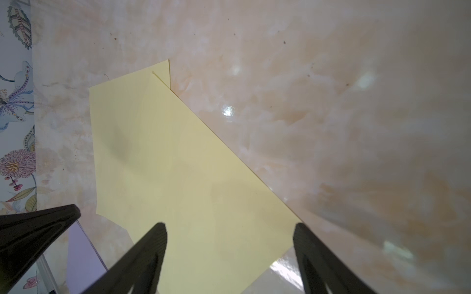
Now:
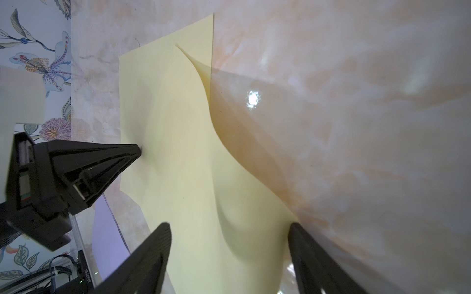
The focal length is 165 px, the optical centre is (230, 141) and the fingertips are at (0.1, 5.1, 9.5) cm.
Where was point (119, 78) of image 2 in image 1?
[90, 106]
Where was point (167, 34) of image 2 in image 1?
[133, 71]
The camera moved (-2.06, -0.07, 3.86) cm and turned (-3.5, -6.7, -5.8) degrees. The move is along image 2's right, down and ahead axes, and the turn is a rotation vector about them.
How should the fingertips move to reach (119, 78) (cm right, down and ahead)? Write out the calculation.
In image 1: (90, 106)
Lens distortion: small, but non-square pixels can throw off triangulation
Estimated depth ≈ 24.7 cm
Right of the camera ≈ -16.6 cm
Down from the camera ≈ -8.9 cm
From the fingertips = (right, down, depth) - fingertips = (-16.6, -8.9, 24.7) - (0.1, 5.1, 9.5) = (-16.7, -14.0, 15.2) cm
Between the fingers? no
